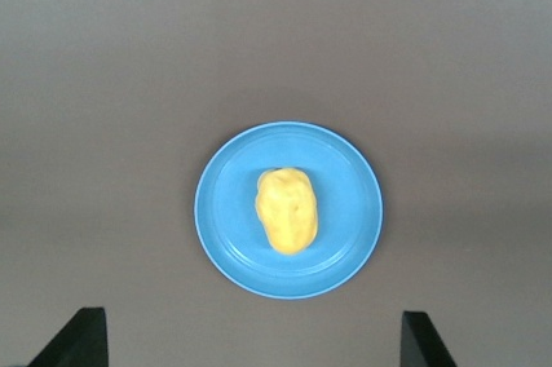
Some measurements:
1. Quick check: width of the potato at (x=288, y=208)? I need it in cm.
6.1 cm
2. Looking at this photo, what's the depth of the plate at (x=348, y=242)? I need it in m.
0.546 m
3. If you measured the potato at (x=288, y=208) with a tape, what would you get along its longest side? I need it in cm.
8.6 cm
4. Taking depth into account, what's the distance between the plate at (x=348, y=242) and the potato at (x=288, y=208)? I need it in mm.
95 mm
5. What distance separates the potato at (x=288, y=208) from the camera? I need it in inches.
19.4 in
